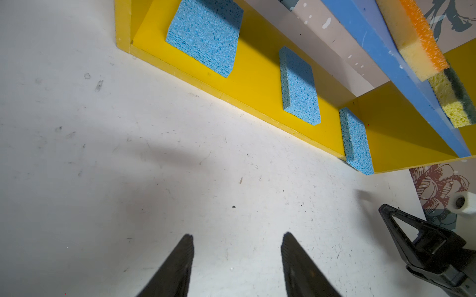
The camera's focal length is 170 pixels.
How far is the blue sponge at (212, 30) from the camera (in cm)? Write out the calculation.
Actual size ~ 7.6 cm
Opposite edges: (175, 13), (237, 42)
Size in pixels = sqrt((237 - 175)**2 + (42 - 13)**2) = 68 px
Depth = focal length * actual size / size in pixels = 170 * 7.6 / 68 = 19.0 cm
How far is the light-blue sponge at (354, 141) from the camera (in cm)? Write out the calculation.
Actual size ~ 12.6 cm
Opposite edges: (348, 109), (361, 171)
Size in pixels = sqrt((361 - 348)**2 + (171 - 109)**2) = 63 px
Depth = focal length * actual size / size in pixels = 170 * 12.6 / 63 = 34.0 cm
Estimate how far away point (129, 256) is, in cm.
12.2
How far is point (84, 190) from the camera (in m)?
0.12
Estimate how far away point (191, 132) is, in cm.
17.7
